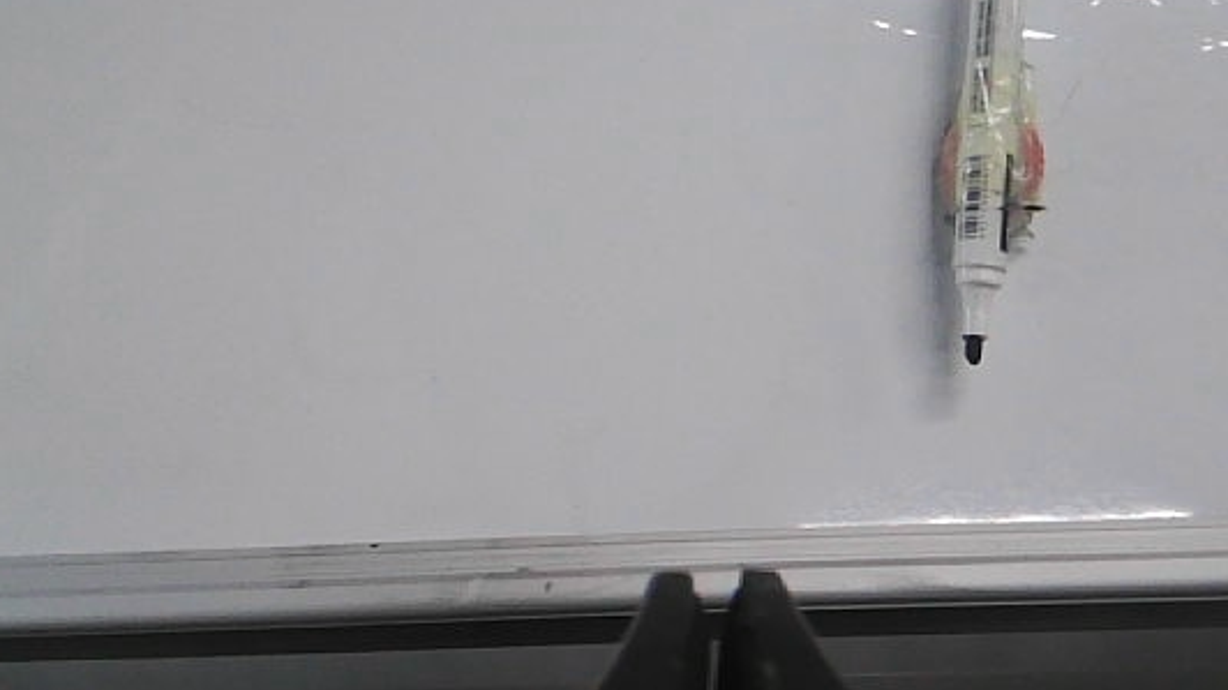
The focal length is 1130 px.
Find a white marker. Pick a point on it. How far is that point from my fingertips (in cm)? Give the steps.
Where the fingertips would meet: at (710, 653), depth ≈ 11.6 cm
White marker: at (986, 121), depth ≈ 33.0 cm
Ahead = object depth − fingertip depth = 33.0 − 11.6 = 21.4 cm
Right of the fingertips ≈ 7.9 cm
Down from the fingertips ≈ -9.4 cm
Total distance = √(ahead² + right² + down²) = √(21.4² + 7.9² + (-9.4)²) = 24.7 cm
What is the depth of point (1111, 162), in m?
0.337
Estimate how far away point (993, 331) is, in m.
0.325
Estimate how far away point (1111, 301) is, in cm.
32.7
